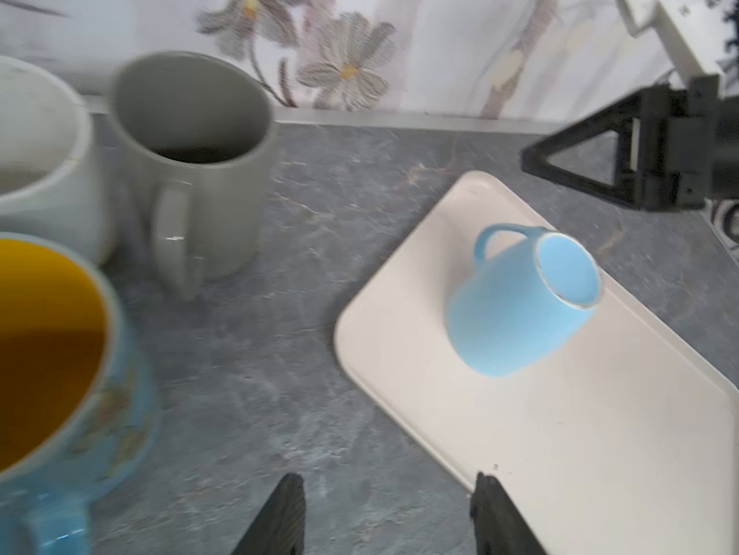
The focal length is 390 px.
Operator: If you guide a person facing the camera toward the handle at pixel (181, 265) by clock directions, with 12 straight ahead, is it closer to 3 o'clock or 9 o'clock?
Robot: 3 o'clock.
Operator: Pushing the grey mug from its right side in the image, would it travel toward the middle or the edge of the photo?
Robot: The edge.
Operator: Would you agree or disagree with calling it a mistake to say the grey mug is left of the gripper from the camera's view?
Robot: Disagree.
Operator: Pulling the handle to centre it in the picture: is the trailing edge its right or left side?
Robot: Left.
